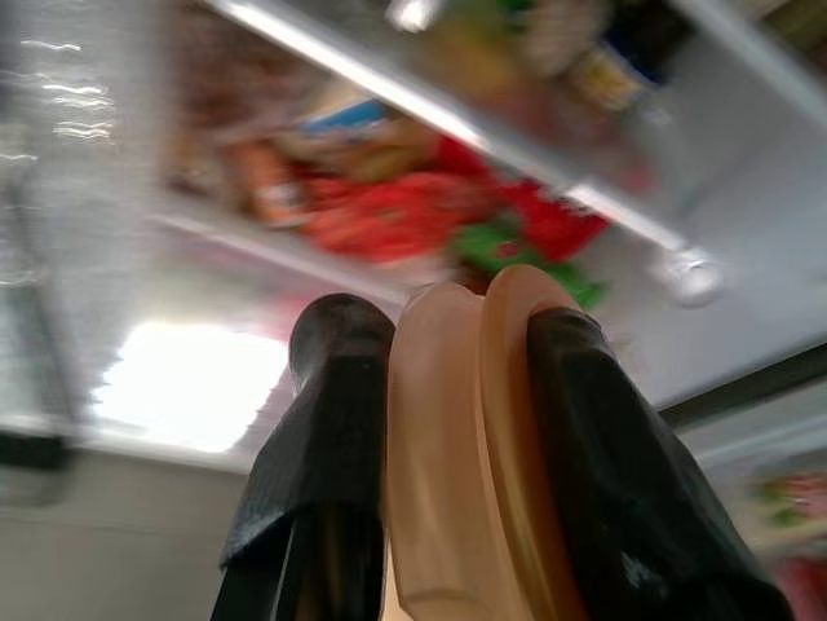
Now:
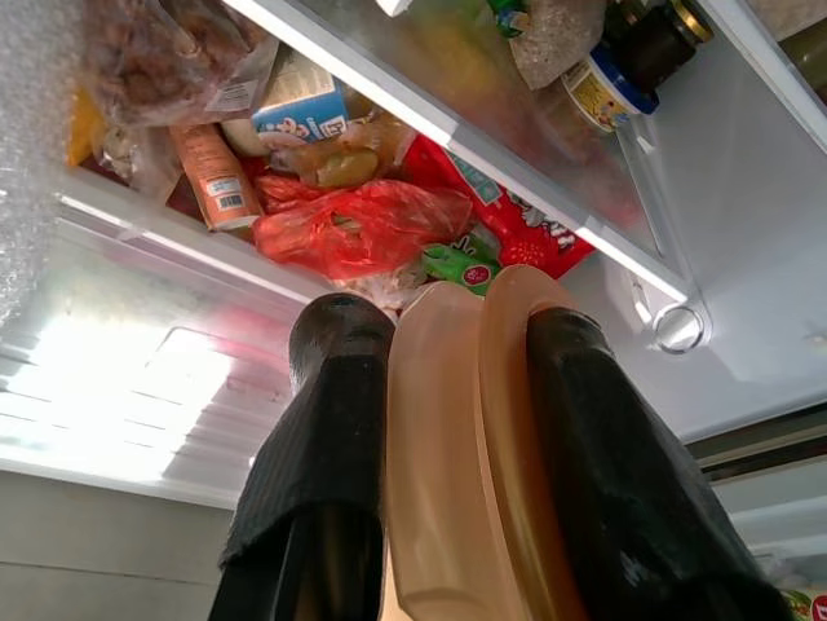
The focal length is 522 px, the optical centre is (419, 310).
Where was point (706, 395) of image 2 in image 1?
[719, 339]
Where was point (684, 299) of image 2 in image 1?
[696, 258]
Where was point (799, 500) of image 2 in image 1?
[804, 418]
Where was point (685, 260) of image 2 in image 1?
[695, 223]
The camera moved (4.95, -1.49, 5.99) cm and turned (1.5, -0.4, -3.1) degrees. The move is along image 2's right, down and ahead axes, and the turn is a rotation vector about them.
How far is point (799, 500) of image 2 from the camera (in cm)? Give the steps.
Same point in image 1: (804, 418)
Lens distortion: small
Corrected for the turn = (804, 418) rotated by (-1.5, 0.4, 3.1) degrees = (805, 454)
Parallax in y = 454 - 500 = -46 px
Pixels from centre = 454 - 310 = 144 px
Depth = (focal length * move down - pixels from centre * move ahead) / parallax = (522 * (-1.49) - 144 * 5.99) / (-46) = (-777.78 - 862.56) / (-46) = -1640.34 / (-46) = 35.7 cm
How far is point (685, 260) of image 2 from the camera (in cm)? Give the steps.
Same point in image 1: (695, 223)
Lens distortion: small
Corrected for the turn = (695, 223) rotated by (-1.5, 0.4, 3.1) degrees = (703, 252)
Parallax in x = 703 - 685 = 18 px
Pixels from centre = 703 - 419 = 284 px
Depth = (focal length * move right - pixels from centre * move ahead) / parallax = (522 * 4.95 - 284 * 5.99) / 18 = (2583.9 - 1701.16) / 18 = 882.74 / 18 = 49.0 cm
